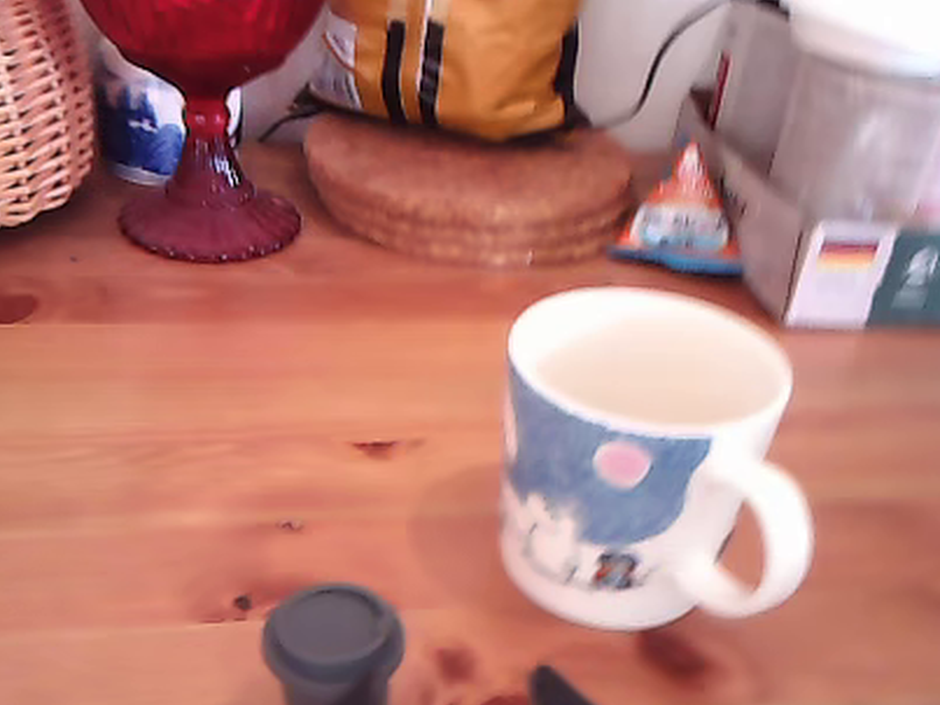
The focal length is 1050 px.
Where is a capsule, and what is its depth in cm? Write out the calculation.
Location: (330, 638)
Edges: (277, 676), (389, 605)
Span in pixels = √((389 − 277)² + (676 − 605)²) = 133 px
Real span ≈ 3.3 cm
Depth = focal length × real span ÷ span in pixels = 1050 × 3.3 ÷ 133 = 26.1 cm
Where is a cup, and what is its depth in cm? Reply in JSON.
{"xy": [640, 463], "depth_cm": 28.9}
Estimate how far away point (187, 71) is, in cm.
46.9
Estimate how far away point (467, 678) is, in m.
0.311
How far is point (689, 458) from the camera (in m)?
0.288
